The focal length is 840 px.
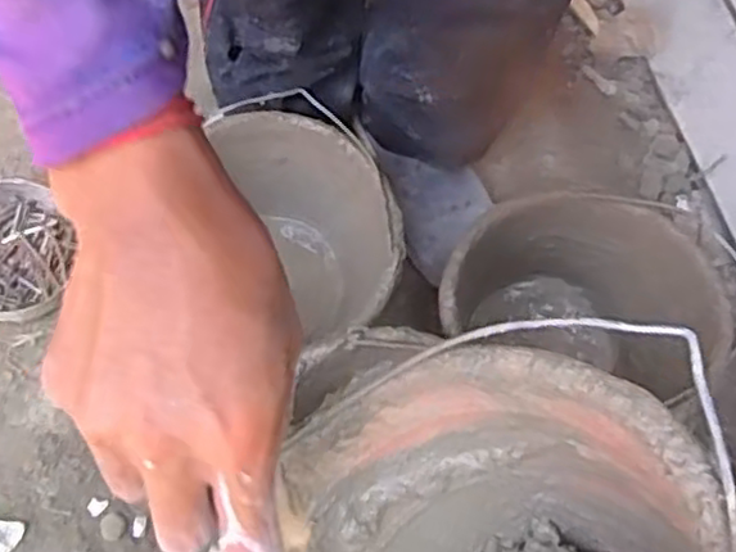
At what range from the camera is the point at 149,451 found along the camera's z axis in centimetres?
28.0

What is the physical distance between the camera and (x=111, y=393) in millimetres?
281

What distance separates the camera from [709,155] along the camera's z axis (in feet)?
3.014

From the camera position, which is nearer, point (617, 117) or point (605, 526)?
point (605, 526)

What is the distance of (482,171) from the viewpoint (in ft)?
3.091

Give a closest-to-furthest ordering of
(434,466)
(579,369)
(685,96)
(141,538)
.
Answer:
(579,369) < (434,466) < (141,538) < (685,96)

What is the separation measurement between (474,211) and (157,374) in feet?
2.119

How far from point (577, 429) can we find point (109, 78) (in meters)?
0.237

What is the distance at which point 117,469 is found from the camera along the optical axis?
0.999 ft

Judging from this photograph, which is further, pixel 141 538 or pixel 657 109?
pixel 657 109

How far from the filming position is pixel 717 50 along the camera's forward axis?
93.3 cm

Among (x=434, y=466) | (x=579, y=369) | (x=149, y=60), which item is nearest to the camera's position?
(x=149, y=60)

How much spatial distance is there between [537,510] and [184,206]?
26.6cm

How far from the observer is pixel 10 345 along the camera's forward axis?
0.824 metres

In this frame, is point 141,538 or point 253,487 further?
point 141,538

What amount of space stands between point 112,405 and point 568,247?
2.046 ft

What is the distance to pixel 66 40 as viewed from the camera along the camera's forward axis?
255mm

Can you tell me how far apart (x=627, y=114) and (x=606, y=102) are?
28 mm

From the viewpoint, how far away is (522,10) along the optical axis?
0.717 meters

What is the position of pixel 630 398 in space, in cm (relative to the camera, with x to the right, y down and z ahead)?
(9.6, 4.5, 32.1)

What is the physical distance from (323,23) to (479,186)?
0.813 ft

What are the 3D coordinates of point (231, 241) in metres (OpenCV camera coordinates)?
(-0.047, -0.012, 0.286)

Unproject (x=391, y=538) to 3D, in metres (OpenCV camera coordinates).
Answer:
(0.011, 0.136, 0.438)
